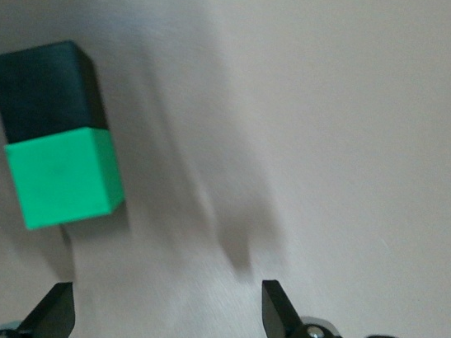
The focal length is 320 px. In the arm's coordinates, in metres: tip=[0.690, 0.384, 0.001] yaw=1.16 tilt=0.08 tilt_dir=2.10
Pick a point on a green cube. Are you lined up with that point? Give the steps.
Green cube: pixel (64, 178)
Spot straight below the gripper: (168, 284)
Gap right in the image ≈ -0.039 m
Gap up in the image ≈ 0.058 m
Image right, in the arm's axes = (cos(yaw), sin(yaw)) = (cos(1.16), sin(1.16)) = (0.399, 0.917)
Image up, in the arm's axes = (-sin(yaw), cos(yaw)) = (-0.917, 0.399)
Move = gap right · image right + gap up · image up = -0.039 · (0.399, 0.917) + 0.058 · (-0.917, 0.399) = (-0.069, -0.013) m
New position = tip + move = (0.690, 0.384) + (-0.069, -0.013) = (0.621, 0.371) m
Length of the move = √((-0.069)² + (-0.013)²) = 0.070 m
Lined up (within 0.02 m)? 0.070 ≥ 0.02, so no
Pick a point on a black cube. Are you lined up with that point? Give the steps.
Black cube: pixel (48, 86)
Spot straight below the gripper: (168, 284)
Gap right in the image ≈ -0.043 m
Gap up in the image ≈ 0.094 m
Image right, in the arm's axes = (cos(yaw), sin(yaw)) = (cos(1.16), sin(1.16)) = (0.399, 0.917)
Image up, in the arm's axes = (-sin(yaw), cos(yaw)) = (-0.917, 0.399)
Move = gap right · image right + gap up · image up = -0.043 · (0.399, 0.917) + 0.094 · (-0.917, 0.399) = (-0.103, -0.002) m
New position = tip + move = (0.690, 0.384) + (-0.103, -0.002) = (0.587, 0.382) m
Length of the move = √((-0.103)² + (-0.002)²) = 0.103 m
Lined up (within 0.02 m)? 0.103 ≥ 0.02, so no
